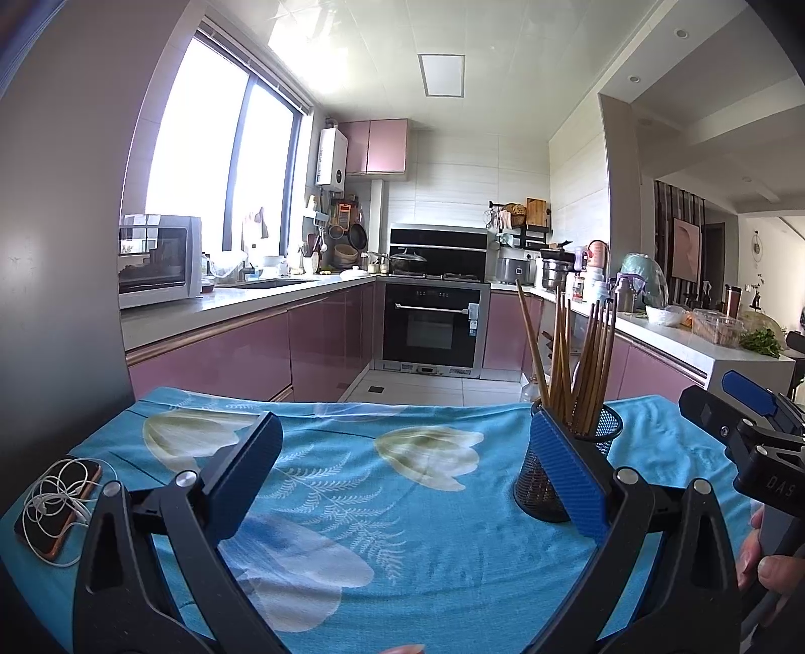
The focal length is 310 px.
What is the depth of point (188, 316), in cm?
60.8
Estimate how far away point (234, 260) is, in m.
1.39
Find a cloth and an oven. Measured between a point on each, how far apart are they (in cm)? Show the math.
Cloth: at (382, 503), depth ≈ 25.1 cm
Oven: at (433, 328), depth ≈ 248.0 cm
Offset in the image plane ≈ 27.8 cm
Depth offset = 248.0 − 25.1 = 222.9 cm
Straight-line distance = √(offset in the image plane² + depth offset²) = √(27.8² + 222.9²) = 224.6 cm
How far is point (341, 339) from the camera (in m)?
1.81
